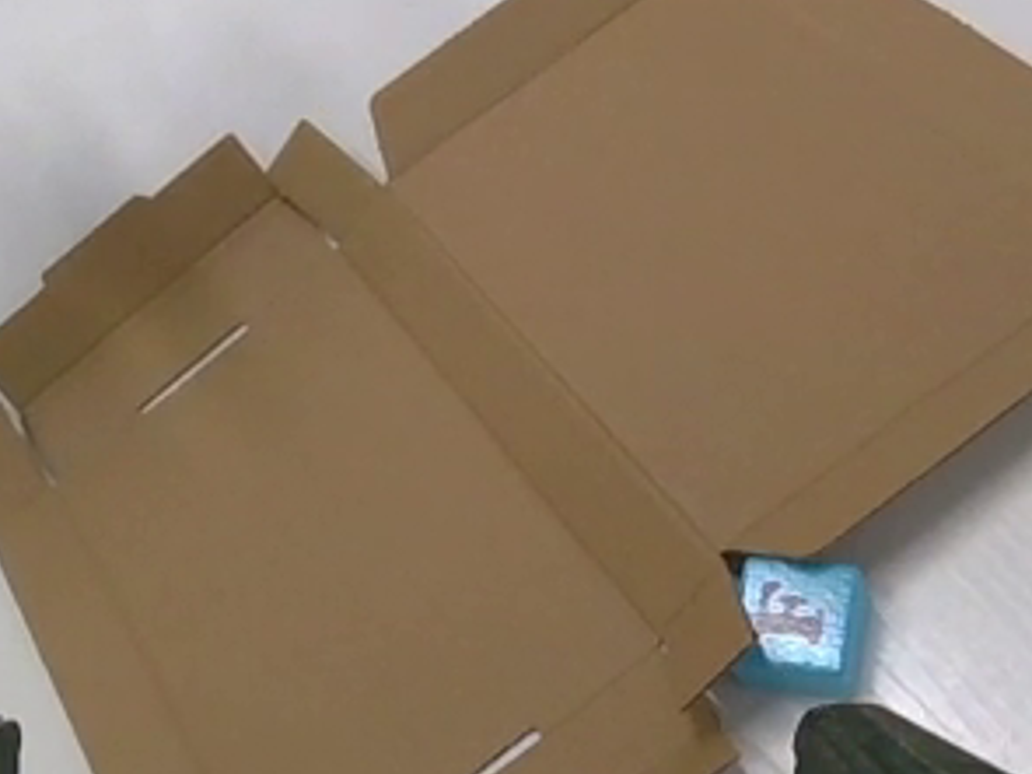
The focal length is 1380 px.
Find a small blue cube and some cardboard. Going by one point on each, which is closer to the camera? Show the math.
Small blue cube: at (806, 614), depth ≈ 33.5 cm
Cardboard: at (379, 474), depth ≈ 43.2 cm
Comparison: 33.5 < 43.2
Closer to the camera: small blue cube
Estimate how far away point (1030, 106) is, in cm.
39.0
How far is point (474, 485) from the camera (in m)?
0.416
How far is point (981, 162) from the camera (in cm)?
38.9
